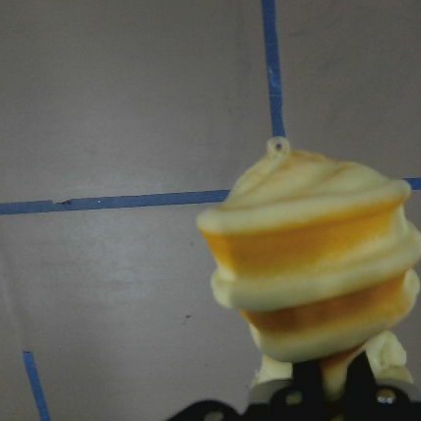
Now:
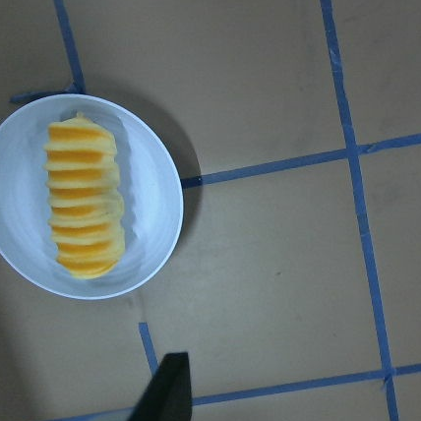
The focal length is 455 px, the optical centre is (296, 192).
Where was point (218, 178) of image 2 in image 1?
[122, 203]
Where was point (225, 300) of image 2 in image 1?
[124, 338]
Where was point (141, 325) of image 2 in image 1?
[25, 352]
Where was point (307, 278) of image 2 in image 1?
[220, 324]
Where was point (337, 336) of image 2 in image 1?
[249, 387]
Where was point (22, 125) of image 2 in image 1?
out of view
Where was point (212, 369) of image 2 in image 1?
[106, 407]
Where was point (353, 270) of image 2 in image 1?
hidden
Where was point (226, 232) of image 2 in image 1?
[129, 265]
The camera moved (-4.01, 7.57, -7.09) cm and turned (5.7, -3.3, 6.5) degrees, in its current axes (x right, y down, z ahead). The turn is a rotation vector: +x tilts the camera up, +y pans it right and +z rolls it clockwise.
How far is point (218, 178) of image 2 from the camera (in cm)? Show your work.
In image 1: (122, 203)
Lens distortion: small
With the camera's turn undone = (122, 203) rotated by (-5.7, 3.3, -6.5) degrees = (155, 266)
Disparity in y = 266 − 178 = 88 px
Pixels from centre = 266 − 192 = 74 px
Depth = (focal length × move down − pixels from centre × move ahead) ÷ disparity = (455 × 7.57 − 74 × (-7.09)) ÷ 88 = (3444.35 − (-524.66)) ÷ 88 = 3969.01 ÷ 88 = 45.1 cm
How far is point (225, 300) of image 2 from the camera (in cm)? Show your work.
In image 1: (124, 338)
Lens distortion: small
With the camera's turn undone = (124, 338) rotated by (-5.7, 3.3, -6.5) degrees = (168, 404)
Disparity in y = 404 − 300 = 104 px
Pixels from centre = 404 − 192 = 212 px
Depth = (focal length × move down − pixels from centre × move ahead) ÷ disparity = (455 × 7.57 − 212 × (-7.09)) ÷ 104 = (3444.35 − (-1503.08)) ÷ 104 = 4947.43 ÷ 104 = 47.6 cm
